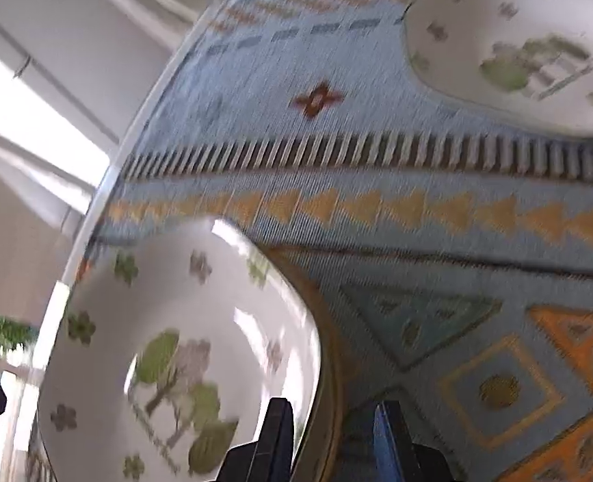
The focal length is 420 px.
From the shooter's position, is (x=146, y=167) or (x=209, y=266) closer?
(x=209, y=266)

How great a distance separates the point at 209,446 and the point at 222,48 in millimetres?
370

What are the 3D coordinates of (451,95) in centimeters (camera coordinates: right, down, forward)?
(9.0, -9.1, 23.3)

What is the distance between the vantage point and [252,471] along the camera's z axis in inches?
3.19

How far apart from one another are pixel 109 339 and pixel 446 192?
0.731 ft

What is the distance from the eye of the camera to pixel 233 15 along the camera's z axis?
1.432 ft

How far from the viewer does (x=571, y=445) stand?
0.143 metres

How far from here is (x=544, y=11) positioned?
0.251 meters

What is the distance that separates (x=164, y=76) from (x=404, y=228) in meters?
0.336

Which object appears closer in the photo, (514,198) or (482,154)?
(514,198)

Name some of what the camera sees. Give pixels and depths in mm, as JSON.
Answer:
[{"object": "patterned cloth", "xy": [529, 245], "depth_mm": 195}, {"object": "tree-printed plate", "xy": [181, 360], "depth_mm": 229}]

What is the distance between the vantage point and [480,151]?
0.762ft

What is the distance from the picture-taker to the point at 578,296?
0.566ft

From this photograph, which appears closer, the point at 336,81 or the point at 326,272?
the point at 326,272

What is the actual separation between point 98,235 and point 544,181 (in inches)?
13.29

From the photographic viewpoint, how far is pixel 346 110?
28.9 centimetres

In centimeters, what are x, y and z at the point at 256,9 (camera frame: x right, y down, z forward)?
(-4.9, -26.3, 42.4)

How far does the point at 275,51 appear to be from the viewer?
14.23 inches
